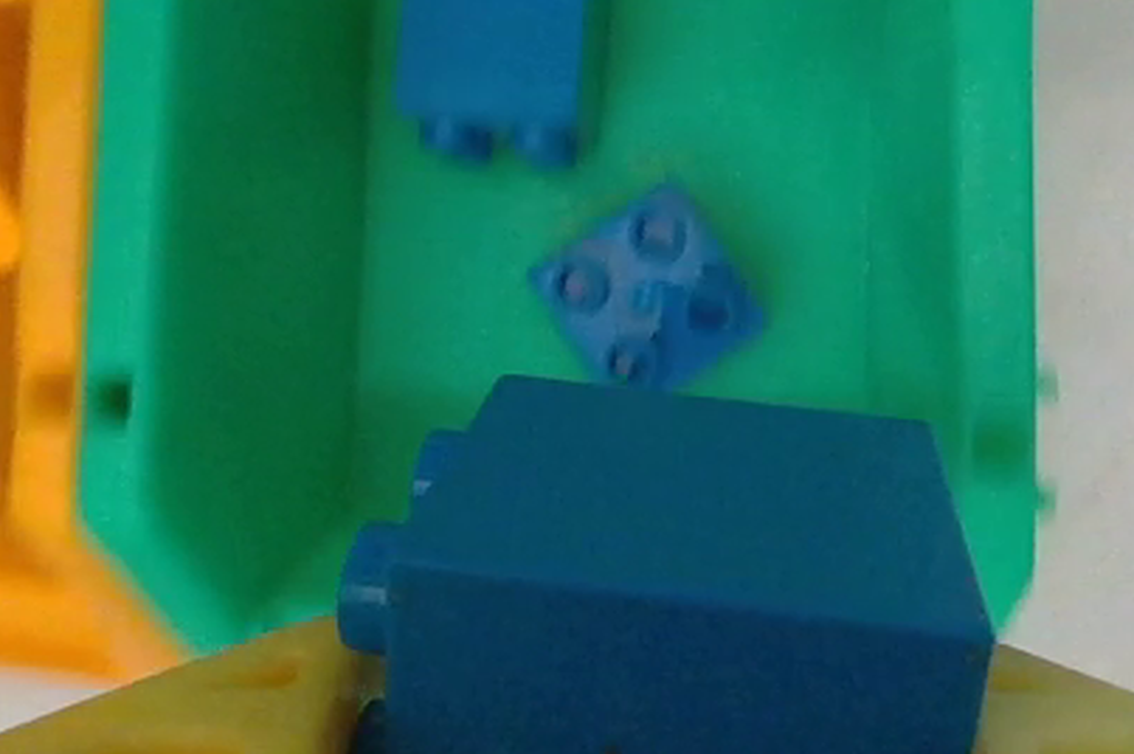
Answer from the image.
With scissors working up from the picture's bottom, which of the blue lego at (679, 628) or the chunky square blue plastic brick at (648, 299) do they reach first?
the blue lego
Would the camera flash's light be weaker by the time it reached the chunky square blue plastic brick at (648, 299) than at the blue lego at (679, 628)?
yes
